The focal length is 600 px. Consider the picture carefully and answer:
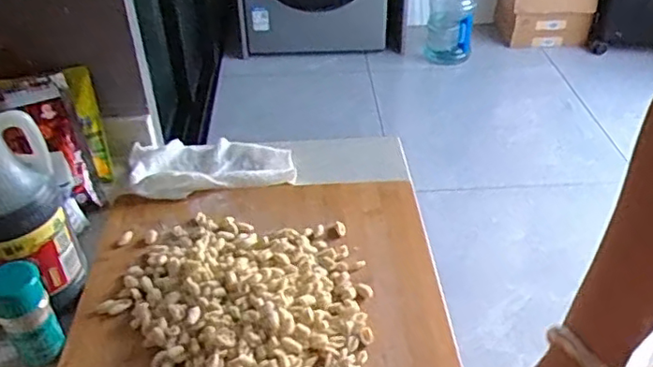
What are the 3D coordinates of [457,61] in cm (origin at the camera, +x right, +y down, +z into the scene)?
(58.4, -54.4, 263.7)

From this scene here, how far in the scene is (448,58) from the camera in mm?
2646

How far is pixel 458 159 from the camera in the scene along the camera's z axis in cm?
227.8

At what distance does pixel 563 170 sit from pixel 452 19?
850 mm

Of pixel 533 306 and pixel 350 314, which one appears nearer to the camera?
pixel 350 314

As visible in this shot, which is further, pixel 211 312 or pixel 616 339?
pixel 211 312

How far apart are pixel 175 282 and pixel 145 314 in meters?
0.040

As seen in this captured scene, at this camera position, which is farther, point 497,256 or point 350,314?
point 497,256

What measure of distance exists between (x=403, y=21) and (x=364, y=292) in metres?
2.395

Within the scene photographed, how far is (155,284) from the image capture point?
0.584 metres

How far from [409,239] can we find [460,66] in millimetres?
2143

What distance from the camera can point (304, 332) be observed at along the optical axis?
531 mm

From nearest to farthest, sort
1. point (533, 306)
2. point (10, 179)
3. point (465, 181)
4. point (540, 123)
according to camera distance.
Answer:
1. point (10, 179)
2. point (533, 306)
3. point (465, 181)
4. point (540, 123)

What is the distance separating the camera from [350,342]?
0.533m

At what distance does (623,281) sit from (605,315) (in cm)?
2.2

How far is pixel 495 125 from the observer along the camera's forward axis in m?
2.439

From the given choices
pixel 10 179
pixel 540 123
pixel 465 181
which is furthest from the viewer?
pixel 540 123

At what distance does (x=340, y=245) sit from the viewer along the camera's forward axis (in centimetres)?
63.1

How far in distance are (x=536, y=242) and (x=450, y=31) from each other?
1.157 metres

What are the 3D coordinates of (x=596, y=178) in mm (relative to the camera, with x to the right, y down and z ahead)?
(951, -18, 2082)

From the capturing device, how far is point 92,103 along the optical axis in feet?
2.483

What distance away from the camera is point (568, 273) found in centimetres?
165.1

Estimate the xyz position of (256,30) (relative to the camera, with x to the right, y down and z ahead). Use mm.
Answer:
(-286, -627, 2455)
